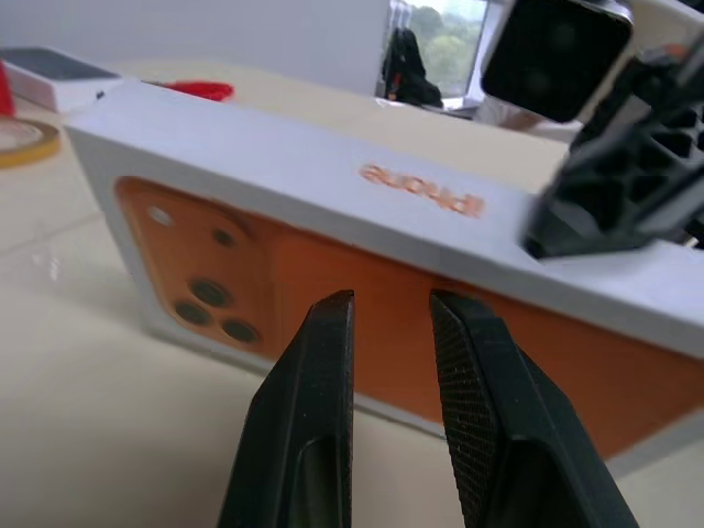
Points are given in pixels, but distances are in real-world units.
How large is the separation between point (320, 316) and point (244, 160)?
0.171ft

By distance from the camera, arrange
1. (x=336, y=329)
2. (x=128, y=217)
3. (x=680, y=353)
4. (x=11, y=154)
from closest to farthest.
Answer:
(x=336, y=329)
(x=680, y=353)
(x=128, y=217)
(x=11, y=154)

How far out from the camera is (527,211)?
0.109m

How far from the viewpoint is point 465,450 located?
0.072 m

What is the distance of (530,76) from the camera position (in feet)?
0.538

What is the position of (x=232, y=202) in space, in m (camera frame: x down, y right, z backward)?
(-0.017, -0.032, -0.114)

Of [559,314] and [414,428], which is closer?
[559,314]

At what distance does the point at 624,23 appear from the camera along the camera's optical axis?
142mm

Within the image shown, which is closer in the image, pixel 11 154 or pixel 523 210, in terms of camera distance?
pixel 523 210

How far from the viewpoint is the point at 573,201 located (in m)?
0.097

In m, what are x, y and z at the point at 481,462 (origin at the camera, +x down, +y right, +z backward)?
(0.029, 0.019, -0.065)

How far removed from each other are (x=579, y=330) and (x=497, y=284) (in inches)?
0.90

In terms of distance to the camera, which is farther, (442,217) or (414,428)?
(414,428)

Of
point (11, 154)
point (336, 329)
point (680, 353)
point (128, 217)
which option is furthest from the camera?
point (11, 154)

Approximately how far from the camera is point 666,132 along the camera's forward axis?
96 millimetres

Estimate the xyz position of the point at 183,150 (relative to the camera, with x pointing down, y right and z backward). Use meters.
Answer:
(-0.030, -0.045, -0.112)

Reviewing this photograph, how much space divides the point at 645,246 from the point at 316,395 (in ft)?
0.272

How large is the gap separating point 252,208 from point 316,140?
27 mm

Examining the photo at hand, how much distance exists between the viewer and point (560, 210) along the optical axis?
0.312 feet

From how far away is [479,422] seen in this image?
65mm

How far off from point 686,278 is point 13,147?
40.8 centimetres

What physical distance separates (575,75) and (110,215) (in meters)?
0.168

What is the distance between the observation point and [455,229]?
10.3 cm
